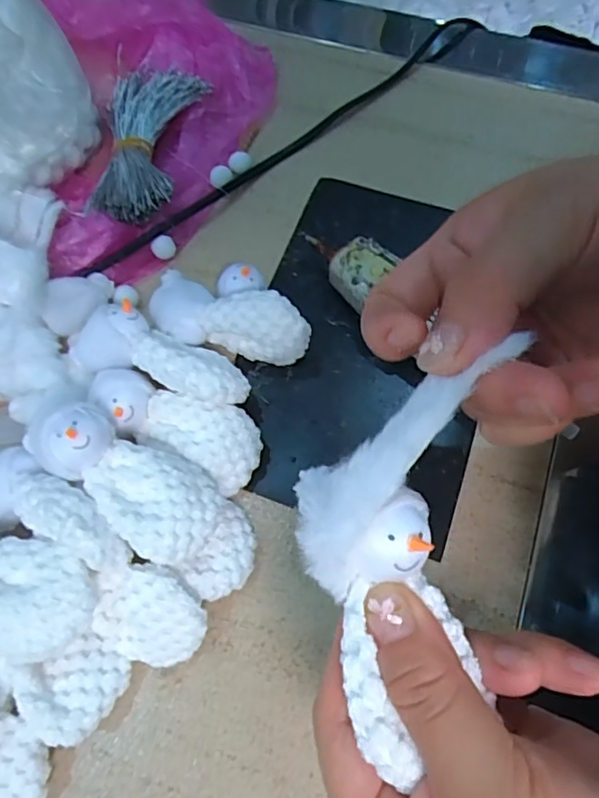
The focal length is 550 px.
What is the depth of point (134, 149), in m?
0.312
